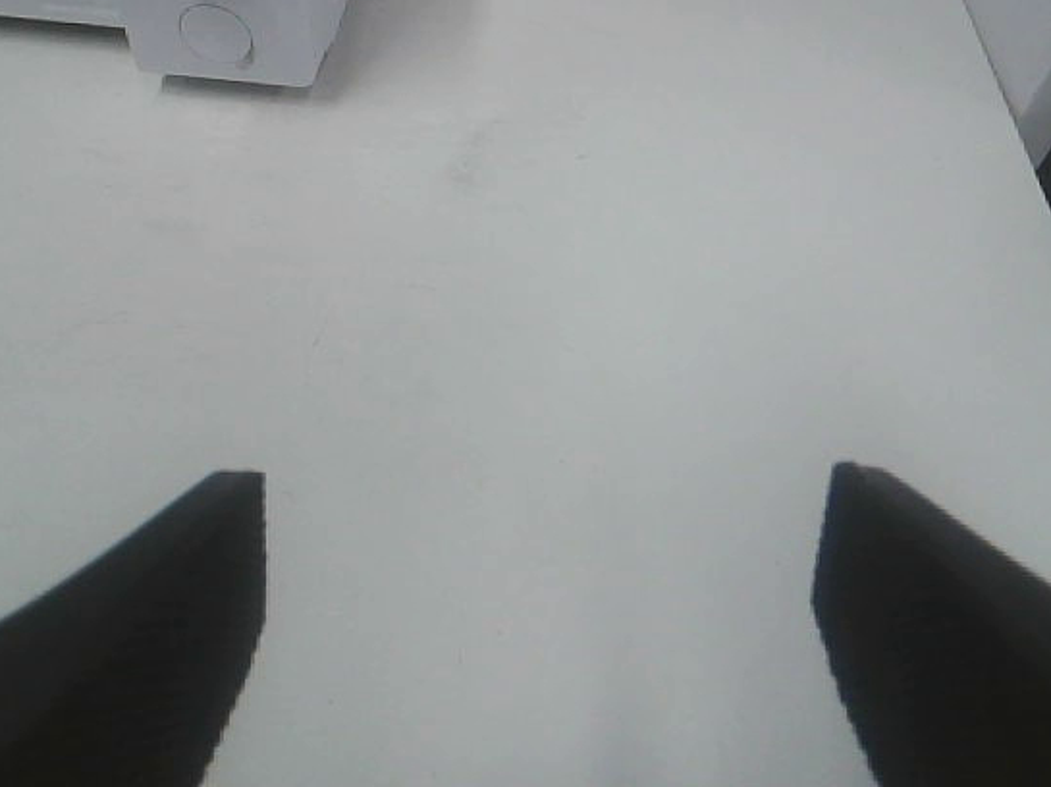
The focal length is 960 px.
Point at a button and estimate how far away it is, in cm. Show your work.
Pixel: (218, 35)
Opposite edges: (180, 33), (249, 33)
Size in the image = 249 − 180 = 69 px
Physical size ≈ 3.5 cm
Depth = focal length × physical size ÷ size in the image = 960 × 3.5 ÷ 69 = 48.7 cm
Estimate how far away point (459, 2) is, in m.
0.604
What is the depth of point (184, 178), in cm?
48.8
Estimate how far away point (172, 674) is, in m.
0.091
